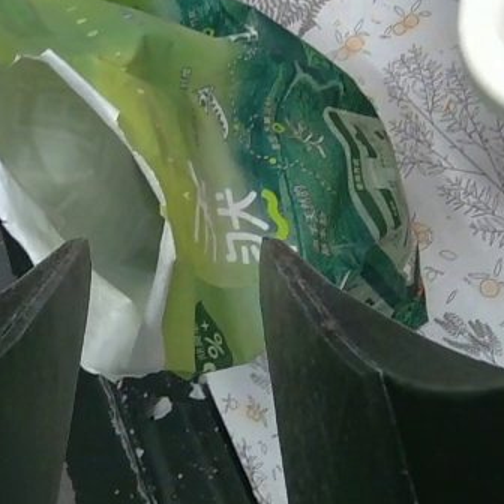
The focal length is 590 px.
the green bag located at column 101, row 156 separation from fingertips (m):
0.058
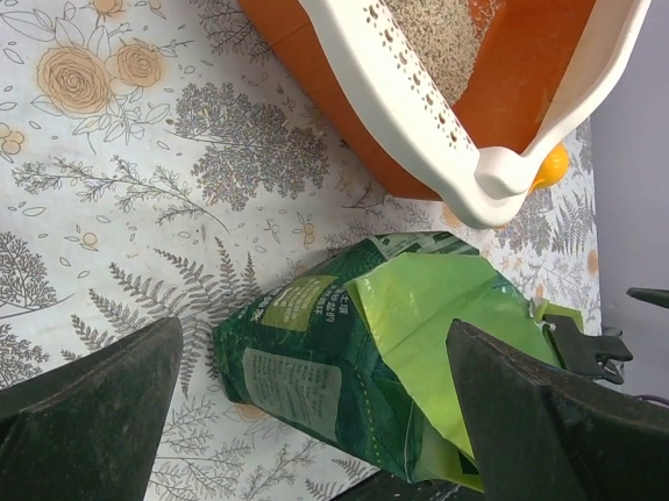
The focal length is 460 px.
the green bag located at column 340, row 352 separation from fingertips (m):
0.110
